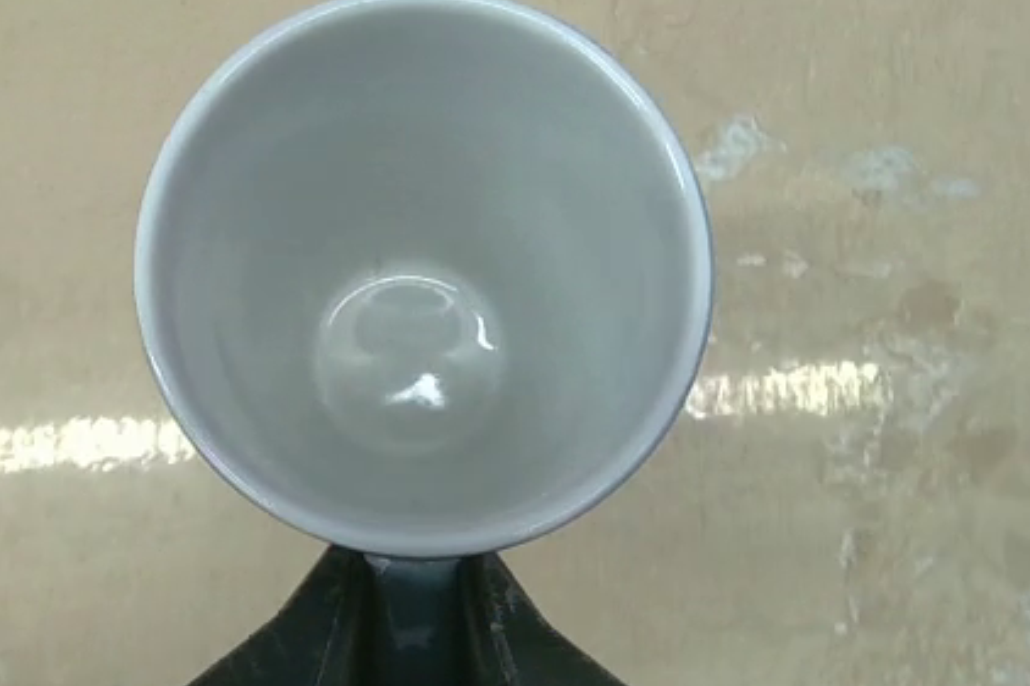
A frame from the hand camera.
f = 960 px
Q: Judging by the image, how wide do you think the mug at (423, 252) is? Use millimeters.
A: 66 mm
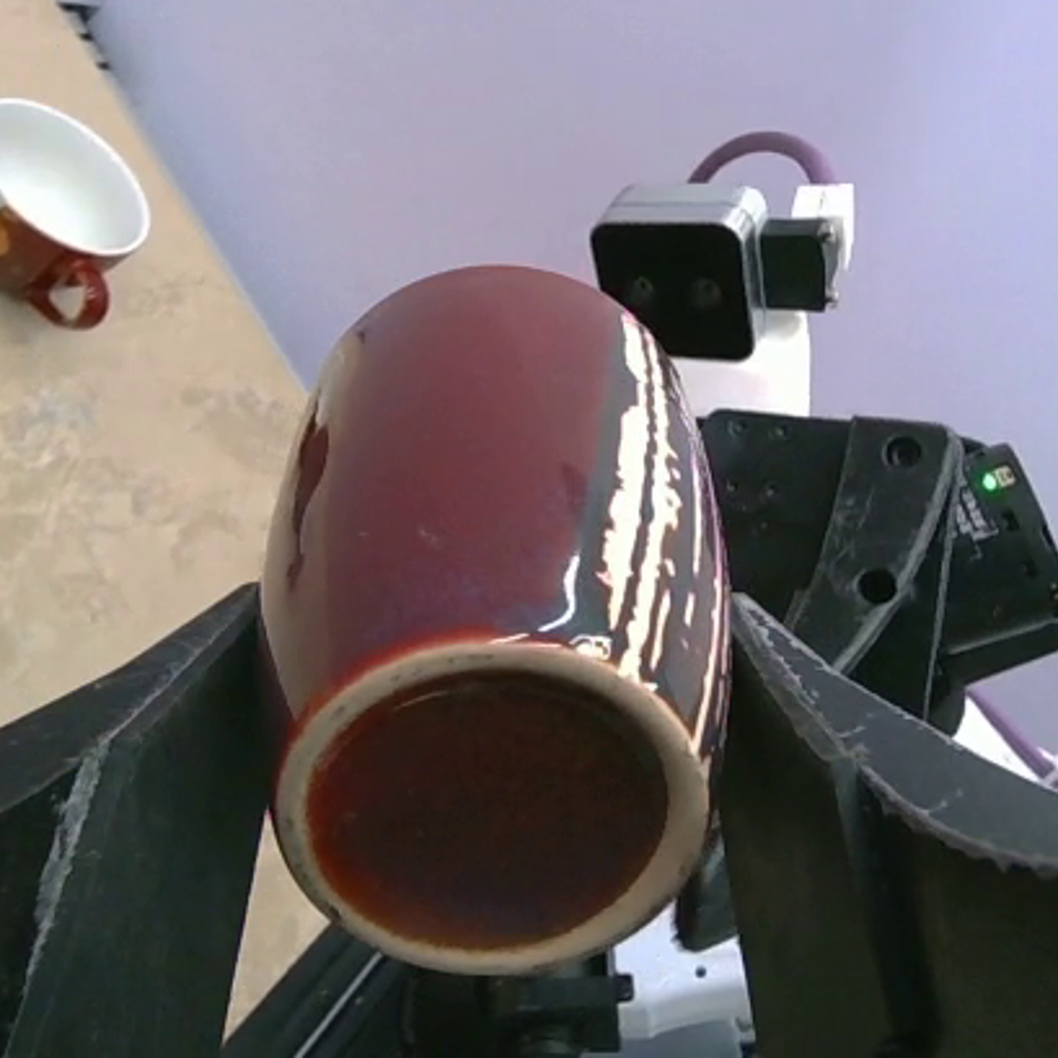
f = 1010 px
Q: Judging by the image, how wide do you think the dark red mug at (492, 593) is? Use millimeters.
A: 51 mm
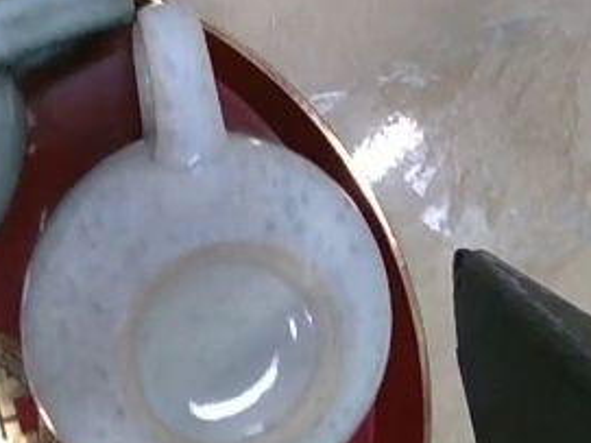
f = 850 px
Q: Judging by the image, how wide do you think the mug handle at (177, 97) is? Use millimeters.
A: 19 mm
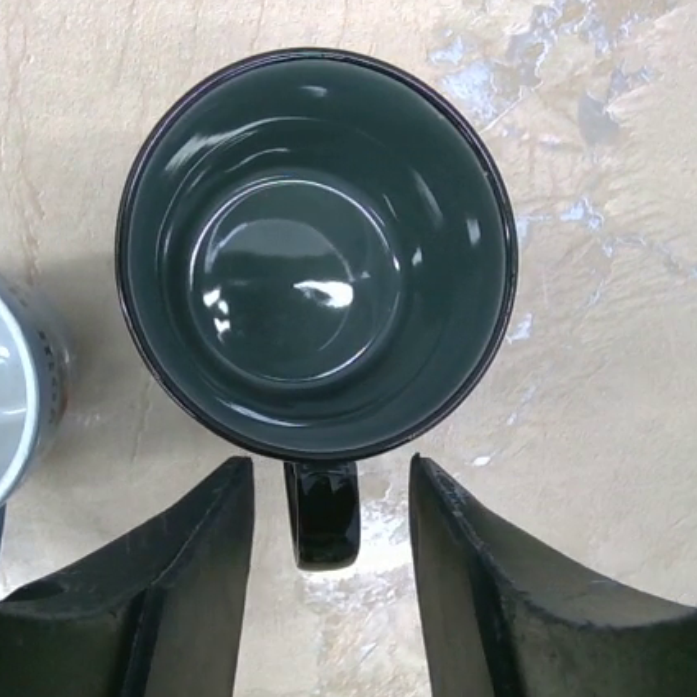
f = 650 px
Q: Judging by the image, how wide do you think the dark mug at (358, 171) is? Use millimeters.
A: 88 mm
